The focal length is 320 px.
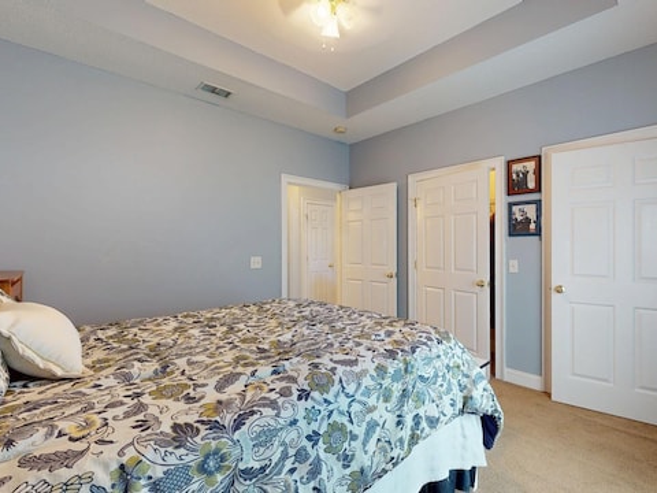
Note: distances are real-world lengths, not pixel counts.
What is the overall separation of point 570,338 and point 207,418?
2.71 metres

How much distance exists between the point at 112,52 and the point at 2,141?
3.09ft

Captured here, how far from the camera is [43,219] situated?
8.10 ft

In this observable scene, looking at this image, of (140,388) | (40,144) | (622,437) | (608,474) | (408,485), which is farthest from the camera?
(40,144)

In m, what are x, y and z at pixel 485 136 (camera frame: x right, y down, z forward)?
(1.50, -1.05, 2.98)

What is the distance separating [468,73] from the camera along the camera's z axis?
2.51m

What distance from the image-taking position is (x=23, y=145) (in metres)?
2.40

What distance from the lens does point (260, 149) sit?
11.5 feet

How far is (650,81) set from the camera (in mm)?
2077

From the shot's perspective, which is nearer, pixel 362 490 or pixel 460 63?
pixel 362 490

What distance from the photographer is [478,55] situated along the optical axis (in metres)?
2.36

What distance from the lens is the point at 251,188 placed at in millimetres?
3458

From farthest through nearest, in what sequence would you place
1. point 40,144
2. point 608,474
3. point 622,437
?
point 40,144 → point 622,437 → point 608,474

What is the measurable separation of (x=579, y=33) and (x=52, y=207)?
12.5 feet

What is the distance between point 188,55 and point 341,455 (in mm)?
2724

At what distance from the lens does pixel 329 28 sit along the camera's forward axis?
7.08 ft

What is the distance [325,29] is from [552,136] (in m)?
1.98

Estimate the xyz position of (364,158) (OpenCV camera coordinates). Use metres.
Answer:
(0.48, -1.13, 4.13)

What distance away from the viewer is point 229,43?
104 inches

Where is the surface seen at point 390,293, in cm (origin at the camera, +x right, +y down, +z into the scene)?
(75, 55, 376)

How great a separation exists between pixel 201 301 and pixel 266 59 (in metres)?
2.25

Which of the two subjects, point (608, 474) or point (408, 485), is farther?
point (608, 474)

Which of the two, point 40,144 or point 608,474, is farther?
point 40,144
